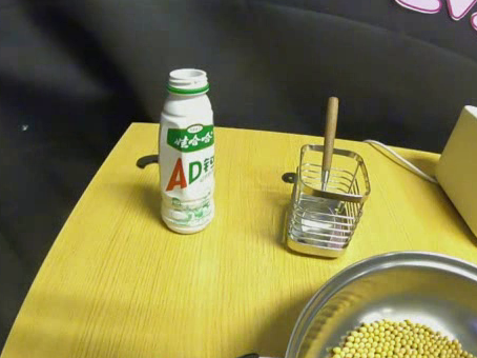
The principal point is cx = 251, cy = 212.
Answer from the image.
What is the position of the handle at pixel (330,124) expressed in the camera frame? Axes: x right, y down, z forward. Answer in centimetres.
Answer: [9.5, -12.0, 38.3]
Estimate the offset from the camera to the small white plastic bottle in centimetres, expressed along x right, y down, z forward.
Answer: [-6.1, -10.2, 29.7]
